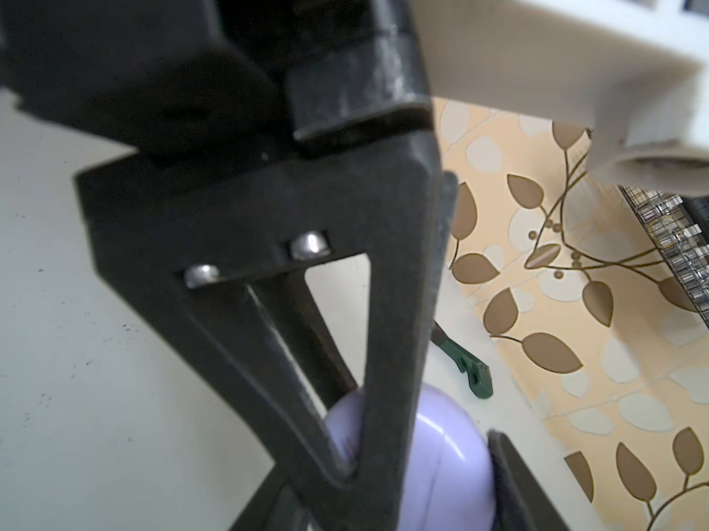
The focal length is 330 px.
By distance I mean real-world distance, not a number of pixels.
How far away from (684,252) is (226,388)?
56.1 centimetres

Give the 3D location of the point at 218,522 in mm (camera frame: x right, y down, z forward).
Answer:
(-85, 154, 227)

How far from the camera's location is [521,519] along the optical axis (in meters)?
0.062

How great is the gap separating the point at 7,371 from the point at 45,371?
0.014 meters

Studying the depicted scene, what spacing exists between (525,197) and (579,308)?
0.230 meters

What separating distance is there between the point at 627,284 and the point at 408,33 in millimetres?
705

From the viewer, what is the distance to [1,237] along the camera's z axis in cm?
23.5

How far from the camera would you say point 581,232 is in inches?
22.92

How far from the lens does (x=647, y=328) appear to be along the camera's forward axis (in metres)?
0.540

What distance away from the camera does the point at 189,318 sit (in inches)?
2.60

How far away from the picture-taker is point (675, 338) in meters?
0.518

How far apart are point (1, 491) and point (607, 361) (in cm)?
76.6

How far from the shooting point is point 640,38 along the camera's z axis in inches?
2.03

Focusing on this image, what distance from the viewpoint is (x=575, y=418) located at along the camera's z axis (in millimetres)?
624

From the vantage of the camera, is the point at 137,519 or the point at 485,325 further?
the point at 485,325

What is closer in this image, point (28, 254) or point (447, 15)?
point (447, 15)

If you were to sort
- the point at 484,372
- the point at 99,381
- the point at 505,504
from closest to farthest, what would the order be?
the point at 505,504, the point at 99,381, the point at 484,372

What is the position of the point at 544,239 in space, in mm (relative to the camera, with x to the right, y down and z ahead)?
(379, -49, 620)

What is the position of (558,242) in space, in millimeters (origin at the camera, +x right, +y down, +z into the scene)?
(399, -43, 607)

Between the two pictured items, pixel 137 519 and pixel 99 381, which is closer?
pixel 137 519

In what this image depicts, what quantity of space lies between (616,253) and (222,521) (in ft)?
2.212

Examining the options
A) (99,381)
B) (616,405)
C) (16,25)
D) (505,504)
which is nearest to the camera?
(16,25)

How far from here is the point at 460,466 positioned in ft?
0.248
